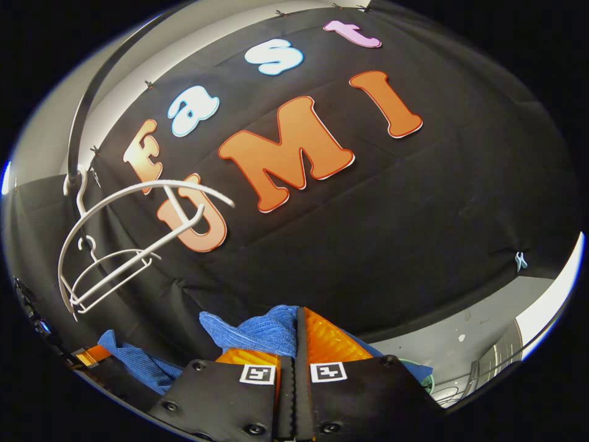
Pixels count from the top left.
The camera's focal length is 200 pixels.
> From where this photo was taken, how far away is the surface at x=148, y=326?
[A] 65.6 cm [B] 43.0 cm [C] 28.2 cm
A
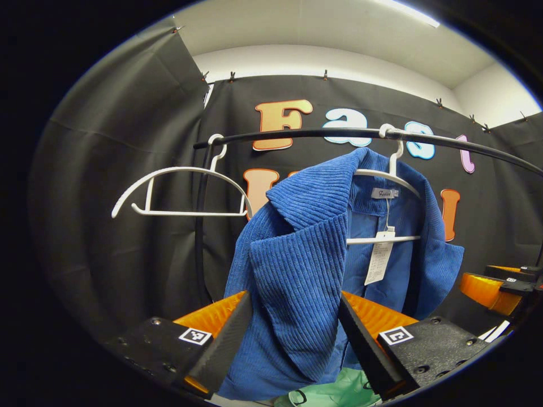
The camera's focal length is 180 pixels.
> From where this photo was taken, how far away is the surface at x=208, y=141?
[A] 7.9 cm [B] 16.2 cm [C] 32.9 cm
C
